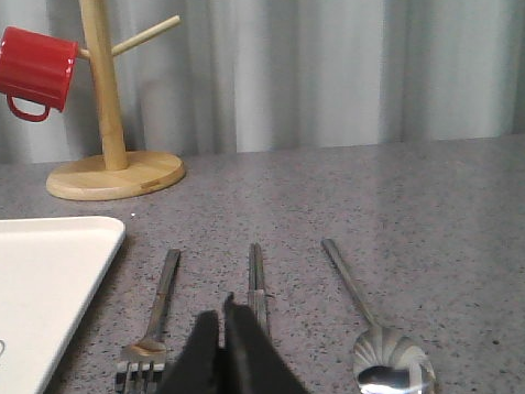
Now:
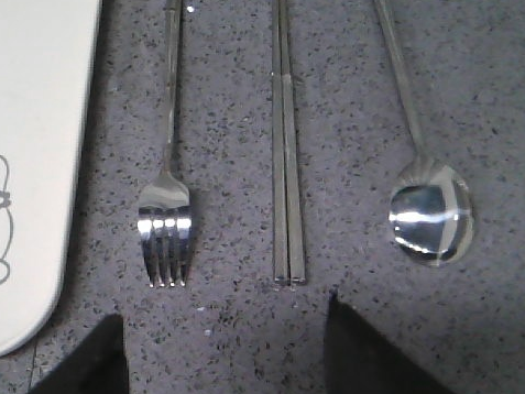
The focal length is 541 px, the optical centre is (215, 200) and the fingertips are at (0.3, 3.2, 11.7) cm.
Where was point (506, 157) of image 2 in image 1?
[457, 341]
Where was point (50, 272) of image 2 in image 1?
out of view
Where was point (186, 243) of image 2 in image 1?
[158, 385]
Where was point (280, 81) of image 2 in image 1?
[254, 293]
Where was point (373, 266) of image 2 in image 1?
out of view
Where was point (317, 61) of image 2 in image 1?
[286, 286]
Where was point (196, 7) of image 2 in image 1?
[190, 260]
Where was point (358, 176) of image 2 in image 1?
[324, 353]
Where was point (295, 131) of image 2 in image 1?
[267, 325]
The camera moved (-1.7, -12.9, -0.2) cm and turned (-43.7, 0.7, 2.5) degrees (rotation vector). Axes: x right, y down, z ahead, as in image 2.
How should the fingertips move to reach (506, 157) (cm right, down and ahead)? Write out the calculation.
In image 1: (457, 341)
Lens distortion: small
Corrected for the turn = (457, 341) rotated by (43.7, -0.7, -2.5) degrees = (473, -113)
Shift in y = -113 − 157 = -270 px
Pixels from centre = -113 − 200 = -313 px
Depth = (focal length × move down − pixels from centre × move ahead) / shift = (541 × (-12.9) − (-313) × (-0.2)) / (-270) = (-6978.9 − 62.6) / (-270) = -7041.5 / (-270) = 26.1 cm
Right of the camera ≈ 13.9 cm
Down from the camera ≈ -2.0 cm
Offset = (right, down, depth) − fingertips = (13.9, -2.0, 26.1) − (0.3, 3.2, 11.7) = (13.6, -5.2, 14.4) cm
Would the fingertips close on that exact spot? no
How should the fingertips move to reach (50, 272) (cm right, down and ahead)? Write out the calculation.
In image 1: out of view, so can't triangulate
Depth ≈ 23.8 cm
Right of the camera = (x − centre x) × depth / focal length = (50 − 215) × 23.8 / 541 = -7.3 cm
Down from the camera = (y − centre y) × depth / focal length = (272 − 200) × 23.8 / 541 = 3.2 cm
Offset = (right, down, depth) − fingertips = (-7.3, 3.2, 23.8) − (0.3, 3.2, 11.7) = (-7.6, 0.0, 12.1) cm
Would the fingertips close on that exact spot? no
